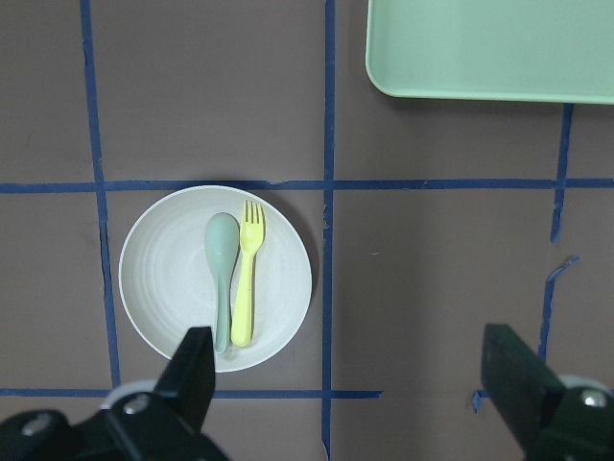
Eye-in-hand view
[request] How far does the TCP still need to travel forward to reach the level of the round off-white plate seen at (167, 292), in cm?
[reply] Something like 31.2 cm.
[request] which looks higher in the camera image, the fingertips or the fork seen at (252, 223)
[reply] The fork seen at (252, 223) is higher in the camera image.
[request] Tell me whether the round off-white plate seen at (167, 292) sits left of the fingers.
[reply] yep
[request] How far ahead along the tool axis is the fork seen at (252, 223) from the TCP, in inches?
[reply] Approximately 12.1 in.
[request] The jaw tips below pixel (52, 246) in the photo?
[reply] Yep.
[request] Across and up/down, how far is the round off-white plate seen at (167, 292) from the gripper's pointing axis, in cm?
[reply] You'd move 17.9 cm left and 9.7 cm down.
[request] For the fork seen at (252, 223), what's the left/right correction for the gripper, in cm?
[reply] 8.3 cm left, more or less.
